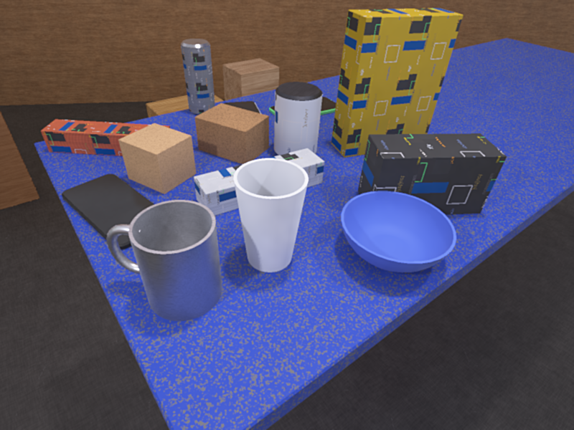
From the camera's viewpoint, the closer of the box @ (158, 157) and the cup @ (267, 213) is the cup.
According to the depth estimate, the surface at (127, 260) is 379 millimetres from the camera.
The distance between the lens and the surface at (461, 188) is 491 millimetres.
